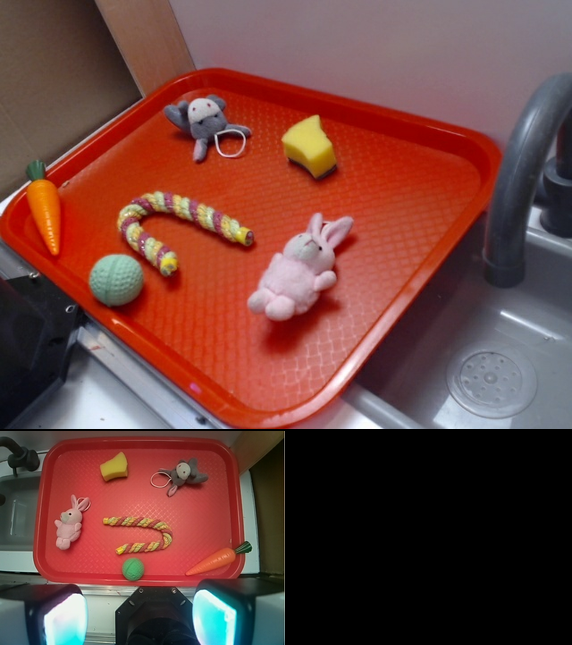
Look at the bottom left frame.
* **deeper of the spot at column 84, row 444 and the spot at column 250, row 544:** spot at column 84, row 444
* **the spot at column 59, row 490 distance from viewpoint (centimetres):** 30.8
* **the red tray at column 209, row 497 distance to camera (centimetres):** 29.6
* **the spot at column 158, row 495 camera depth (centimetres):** 29.9
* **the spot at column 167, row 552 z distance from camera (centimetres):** 28.6
